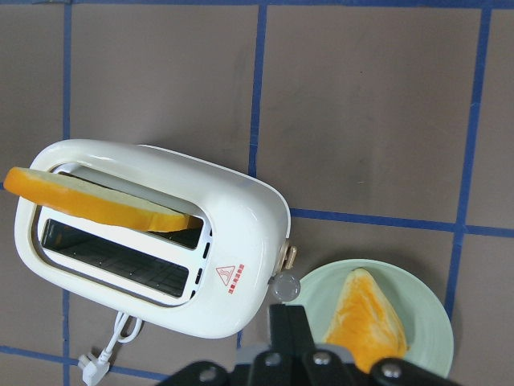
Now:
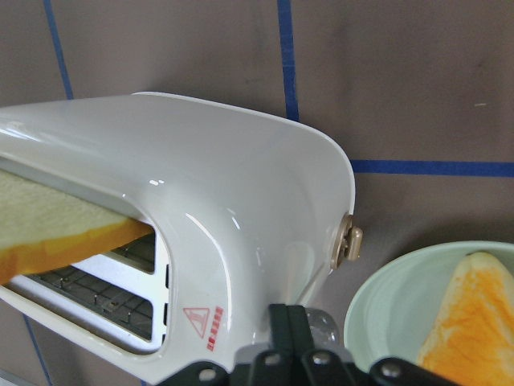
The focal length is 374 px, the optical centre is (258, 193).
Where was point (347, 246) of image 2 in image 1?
[286, 259]
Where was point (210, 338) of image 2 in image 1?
[232, 285]
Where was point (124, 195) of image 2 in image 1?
[191, 199]
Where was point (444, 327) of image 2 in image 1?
[340, 314]
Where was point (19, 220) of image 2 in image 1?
[137, 203]
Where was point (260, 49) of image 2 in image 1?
[236, 132]
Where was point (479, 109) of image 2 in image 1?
[359, 184]
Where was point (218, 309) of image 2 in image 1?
[241, 265]
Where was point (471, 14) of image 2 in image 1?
[357, 134]
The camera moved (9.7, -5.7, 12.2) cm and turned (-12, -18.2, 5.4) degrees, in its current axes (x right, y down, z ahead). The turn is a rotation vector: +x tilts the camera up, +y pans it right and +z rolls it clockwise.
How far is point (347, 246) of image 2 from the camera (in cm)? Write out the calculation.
In image 1: (286, 259)
Lens distortion: small
Without the rotation = (286, 259) rotated by (12, 18.2, -5.4) degrees = (415, 172)
Parallax in y = 172 − 246 = -74 px
Pixels from centre = 172 − 193 = -21 px
Depth = (focal length × move down − pixels from centre × move ahead) ÷ parallax = (374 × (-5.7) − (-21) × 12.2) ÷ (-74) = (-2131.8 − (-256.2)) ÷ (-74) = -1875.6 ÷ (-74) = 25.3 cm
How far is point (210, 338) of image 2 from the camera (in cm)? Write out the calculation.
In image 1: (232, 285)
Lens distortion: small
Without the rotation = (232, 285) rotated by (12, 18.2, -5.4) degrees = (357, 202)
Parallax in x = 357 − 210 = 147 px
Pixels from centre = 357 − 258 = 99 px
Depth = (focal length × move right − pixels from centre × move ahead) ÷ parallax = (374 × 9.7 − 99 × 12.2) ÷ 147 = (3627.8 − 1207.8) ÷ 147 = 2420 ÷ 147 = 16.5 cm
